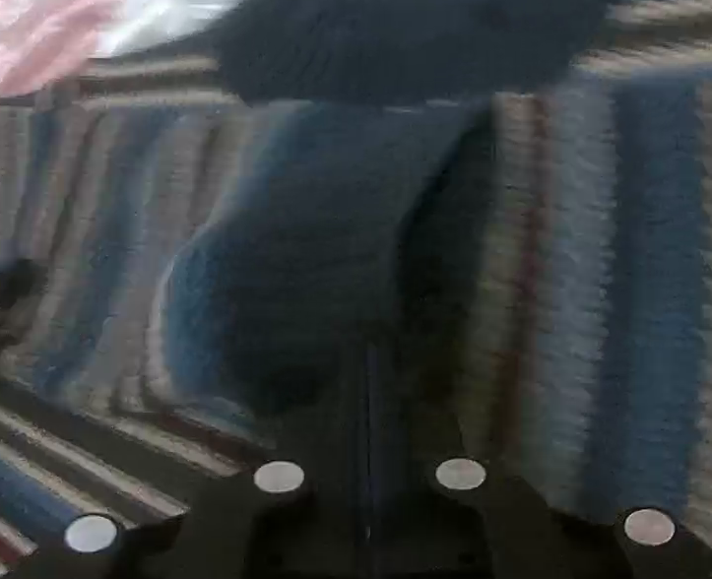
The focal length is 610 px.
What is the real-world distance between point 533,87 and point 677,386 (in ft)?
0.336

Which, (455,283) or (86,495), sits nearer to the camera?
(455,283)

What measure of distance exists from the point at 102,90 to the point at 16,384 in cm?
16.8

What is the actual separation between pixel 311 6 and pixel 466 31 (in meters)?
0.078

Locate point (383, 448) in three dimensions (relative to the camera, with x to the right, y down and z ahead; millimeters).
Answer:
(4, 25, 93)

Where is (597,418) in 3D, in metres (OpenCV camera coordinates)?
(0.061, 0.035, 0.145)

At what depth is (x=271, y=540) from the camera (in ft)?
0.254

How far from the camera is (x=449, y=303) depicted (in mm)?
177

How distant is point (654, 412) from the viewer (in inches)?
5.37

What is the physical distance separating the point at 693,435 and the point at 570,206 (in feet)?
0.236

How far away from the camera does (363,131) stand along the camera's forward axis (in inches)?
7.65

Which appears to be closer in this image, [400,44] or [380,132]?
[380,132]

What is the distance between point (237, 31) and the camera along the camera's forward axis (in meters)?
0.260

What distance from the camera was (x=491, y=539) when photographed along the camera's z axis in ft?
0.235

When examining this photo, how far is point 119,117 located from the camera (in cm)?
29.1

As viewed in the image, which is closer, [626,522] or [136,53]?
[626,522]

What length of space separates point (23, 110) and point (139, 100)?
0.121m

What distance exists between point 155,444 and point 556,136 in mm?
182

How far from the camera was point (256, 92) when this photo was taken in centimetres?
24.6

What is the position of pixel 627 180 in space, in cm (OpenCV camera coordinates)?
(7.5, -2.8, 15.3)

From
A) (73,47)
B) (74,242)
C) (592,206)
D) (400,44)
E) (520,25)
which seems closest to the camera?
(592,206)

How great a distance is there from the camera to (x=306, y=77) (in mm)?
233

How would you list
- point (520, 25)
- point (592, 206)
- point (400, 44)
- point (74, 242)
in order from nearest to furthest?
point (592, 206), point (520, 25), point (400, 44), point (74, 242)
